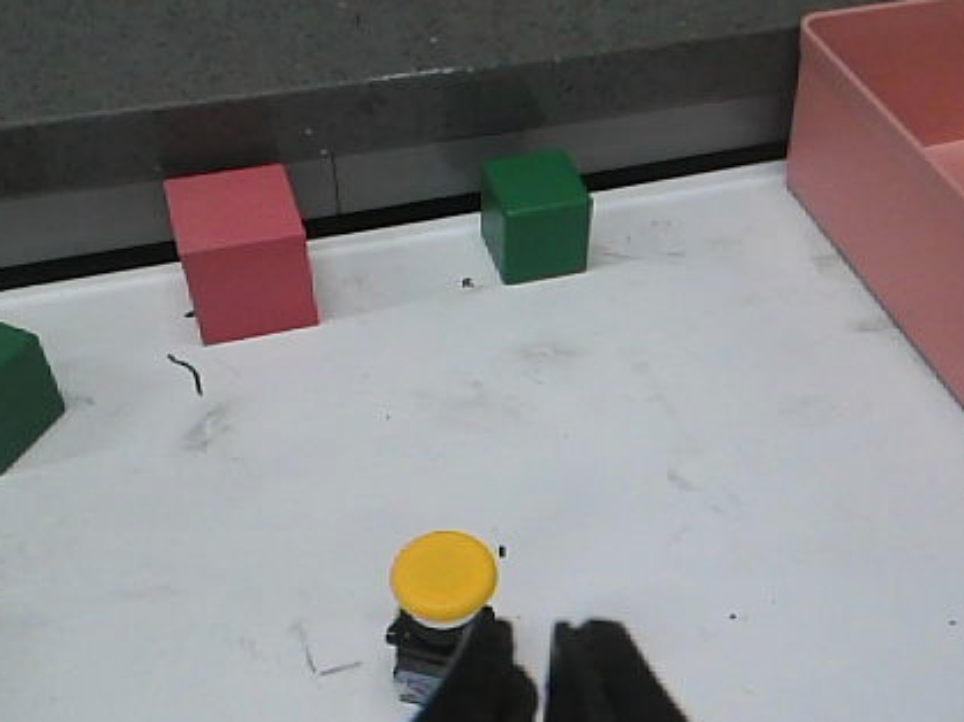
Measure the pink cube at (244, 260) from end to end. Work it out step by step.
Real span ≈ 8.2 cm
Edge pixels: (227, 171), (258, 333)
Span in pixels = √((258 − 227)² + (333 − 171)²) = 165 px
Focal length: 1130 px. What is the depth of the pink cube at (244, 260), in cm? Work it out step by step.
Distance = focal length × real span ÷ span in pixels = 1130 × 8.2 ÷ 165 = 56.2 cm
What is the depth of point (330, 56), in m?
0.58
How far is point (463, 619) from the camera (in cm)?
39.1
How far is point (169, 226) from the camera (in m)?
0.60
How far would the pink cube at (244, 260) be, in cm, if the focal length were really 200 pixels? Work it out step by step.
Distance = focal length × real span ÷ span in pixels = 200 × 8.2 ÷ 165 = 9.9 cm
